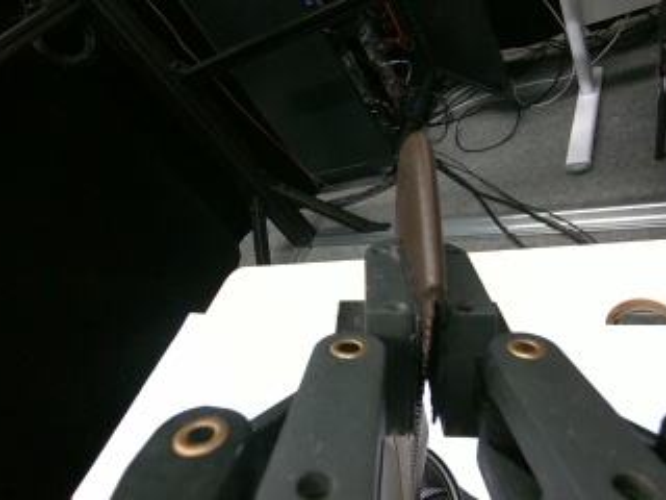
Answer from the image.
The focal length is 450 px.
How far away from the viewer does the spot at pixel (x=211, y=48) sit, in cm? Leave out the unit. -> 134.9
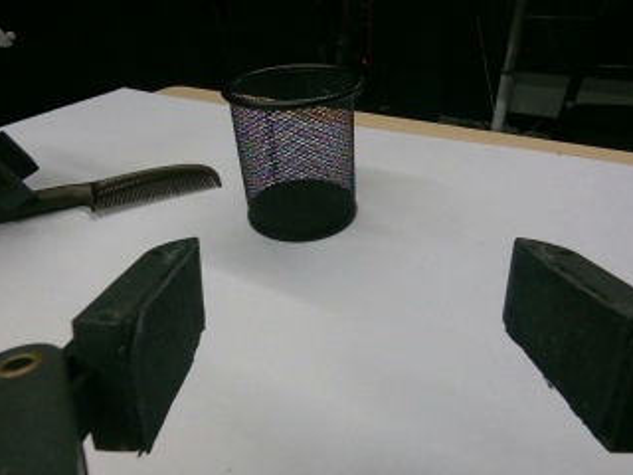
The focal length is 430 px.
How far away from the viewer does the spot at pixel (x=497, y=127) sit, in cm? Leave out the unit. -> 161.8
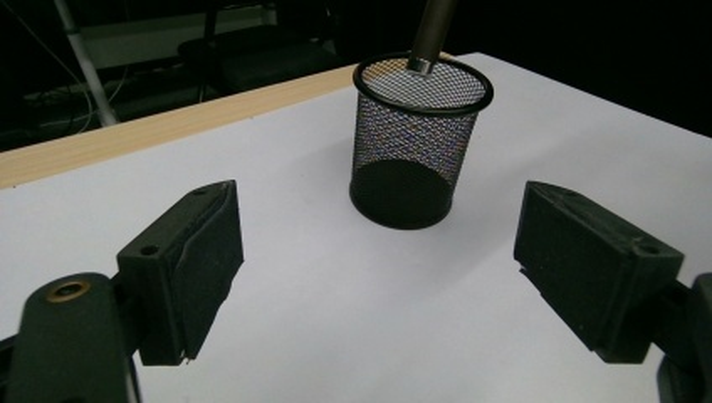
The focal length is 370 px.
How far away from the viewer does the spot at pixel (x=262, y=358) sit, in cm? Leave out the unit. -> 19.1
